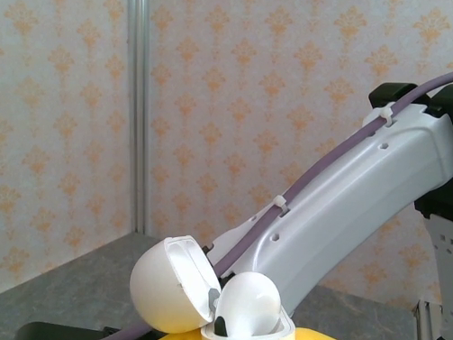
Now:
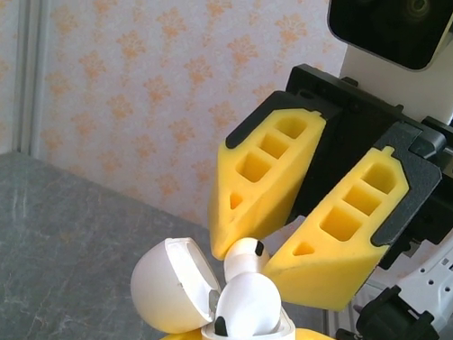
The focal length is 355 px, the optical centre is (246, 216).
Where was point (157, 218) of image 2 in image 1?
hidden
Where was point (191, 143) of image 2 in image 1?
[269, 203]
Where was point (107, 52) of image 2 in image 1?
[193, 142]
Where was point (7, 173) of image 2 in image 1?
[129, 250]
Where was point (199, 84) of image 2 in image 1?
[268, 152]
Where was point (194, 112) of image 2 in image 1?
[268, 176]
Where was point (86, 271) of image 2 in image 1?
hidden
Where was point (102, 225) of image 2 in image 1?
hidden
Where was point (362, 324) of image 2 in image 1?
out of view
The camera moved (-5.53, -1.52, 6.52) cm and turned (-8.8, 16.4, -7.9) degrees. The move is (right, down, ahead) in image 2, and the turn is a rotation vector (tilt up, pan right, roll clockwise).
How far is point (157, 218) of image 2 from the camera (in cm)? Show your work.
Match in image 1: hidden, so can't triangulate
Depth by eye: about 70.1 cm
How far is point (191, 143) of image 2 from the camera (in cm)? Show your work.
Match in image 1: (269, 203)
Lens distortion: small
Without the rotation = (269, 203) rotated by (8.8, -16.4, 7.9) degrees = (171, 143)
Parallax in x = 171 - 191 = -20 px
Pixels from centre = 171 - 246 = -75 px
Depth = (focal length * move right - pixels from centre * move ahead) / parallax = (355 * (-5.53) - (-75) * 6.52) / (-20) = (-1963.15 - (-489)) / (-20) = -1474.15 / (-20) = 73.7 cm
